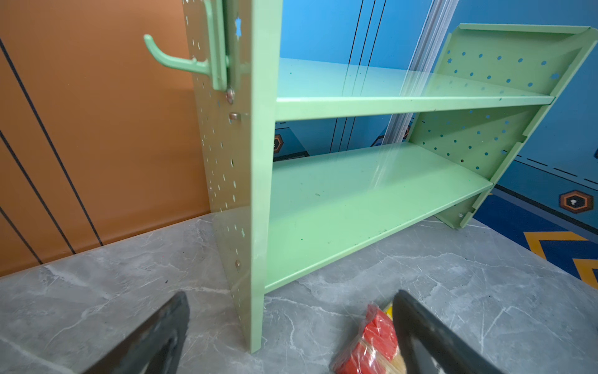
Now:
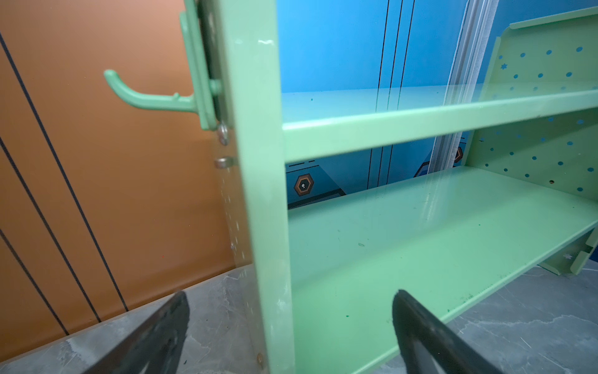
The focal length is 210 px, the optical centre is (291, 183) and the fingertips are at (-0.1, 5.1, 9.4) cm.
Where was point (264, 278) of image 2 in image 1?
[256, 207]
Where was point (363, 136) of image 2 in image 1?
[333, 110]
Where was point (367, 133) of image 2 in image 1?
[337, 108]
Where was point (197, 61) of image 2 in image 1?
[218, 41]
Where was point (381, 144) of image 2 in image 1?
[346, 116]
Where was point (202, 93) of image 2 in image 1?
[219, 64]
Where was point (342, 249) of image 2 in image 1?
[303, 197]
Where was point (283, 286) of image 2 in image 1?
[265, 216]
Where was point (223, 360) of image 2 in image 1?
[199, 280]
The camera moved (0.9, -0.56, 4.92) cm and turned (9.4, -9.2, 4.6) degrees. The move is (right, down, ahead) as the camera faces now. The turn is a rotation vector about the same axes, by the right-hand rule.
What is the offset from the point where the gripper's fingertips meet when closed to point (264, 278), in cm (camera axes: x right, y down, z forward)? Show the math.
Same point in image 1: (256, 207)
Lens distortion: small, but non-square pixels can throw off triangulation
Depth ≈ 8.1 cm
Right of the camera ≈ -1.0 cm
Down from the camera ≈ 3.5 cm
From the fingertips = (right, down, depth) − fingertips = (-1.0, 3.5, 8.1) − (-0.1, 5.1, 9.4) = (-0.9, -1.6, -1.3) cm
Between the fingers? no
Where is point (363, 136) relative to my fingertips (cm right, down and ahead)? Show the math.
Same point in image 1: (333, 110)
Lens distortion: small
Corrected for the turn = (333, 110) rotated by (-9.4, 9.2, -4.6) degrees = (362, 140)
Disparity in y = 140 − 136 = 4 px, too small to triangulate
Depth ≈ 9.0 cm
Right of the camera ≈ 3.1 cm
Down from the camera ≈ -1.8 cm
From the fingertips = (right, down, depth) − fingertips = (3.1, -1.8, 9.0) − (-0.1, 5.1, 9.4) = (3.2, -6.9, -0.4) cm
Between the fingers? no
